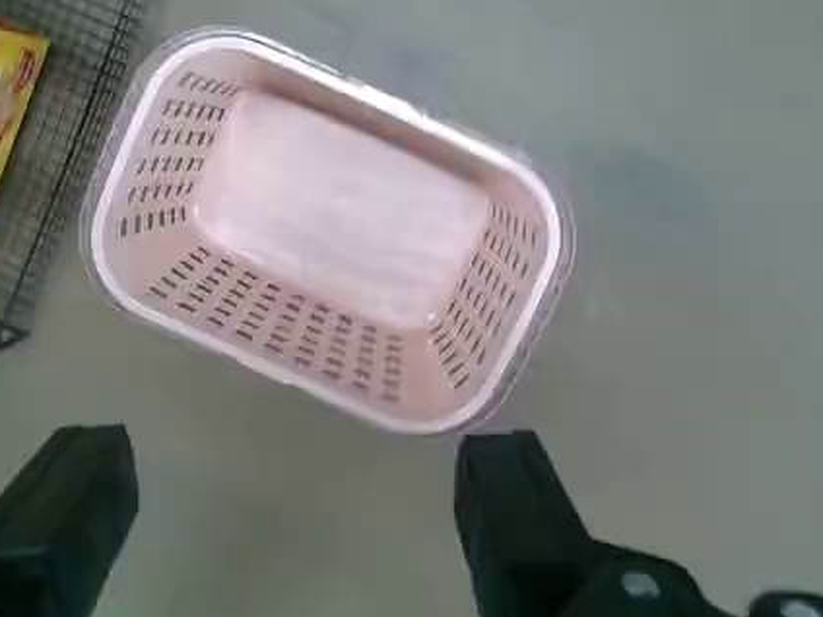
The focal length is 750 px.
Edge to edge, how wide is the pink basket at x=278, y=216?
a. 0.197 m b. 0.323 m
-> a. 0.197 m
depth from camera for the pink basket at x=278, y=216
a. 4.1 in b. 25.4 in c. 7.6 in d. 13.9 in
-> b. 25.4 in
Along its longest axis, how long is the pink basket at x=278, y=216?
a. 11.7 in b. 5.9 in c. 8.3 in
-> a. 11.7 in
